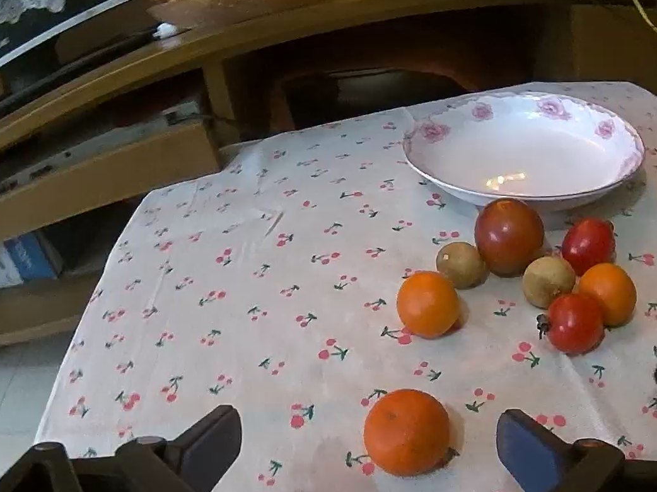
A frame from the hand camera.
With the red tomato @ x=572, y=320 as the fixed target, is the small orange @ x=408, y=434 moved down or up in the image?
up
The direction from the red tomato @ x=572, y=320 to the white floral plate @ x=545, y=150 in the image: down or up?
up
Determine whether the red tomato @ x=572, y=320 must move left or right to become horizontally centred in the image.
left
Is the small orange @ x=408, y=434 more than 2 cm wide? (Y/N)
Y
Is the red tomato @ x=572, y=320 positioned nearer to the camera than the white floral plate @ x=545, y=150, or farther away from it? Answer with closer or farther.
closer
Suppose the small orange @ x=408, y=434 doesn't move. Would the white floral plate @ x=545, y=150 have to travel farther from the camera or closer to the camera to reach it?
closer
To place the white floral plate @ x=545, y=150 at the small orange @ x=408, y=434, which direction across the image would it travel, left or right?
left
